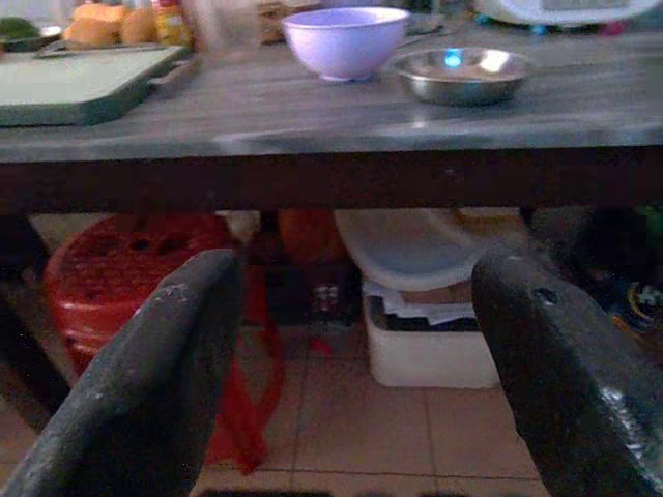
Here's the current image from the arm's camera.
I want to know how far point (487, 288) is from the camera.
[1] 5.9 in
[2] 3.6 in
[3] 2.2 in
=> [2] 3.6 in
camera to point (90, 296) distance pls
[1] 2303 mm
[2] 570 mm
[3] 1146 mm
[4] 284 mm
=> [2] 570 mm
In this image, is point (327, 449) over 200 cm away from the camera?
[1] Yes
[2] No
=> [2] No
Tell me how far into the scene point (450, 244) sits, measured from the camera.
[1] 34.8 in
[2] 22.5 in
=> [1] 34.8 in
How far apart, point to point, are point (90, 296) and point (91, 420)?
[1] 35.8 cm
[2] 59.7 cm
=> [2] 59.7 cm
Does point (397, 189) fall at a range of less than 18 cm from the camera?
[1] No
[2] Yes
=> [1] No
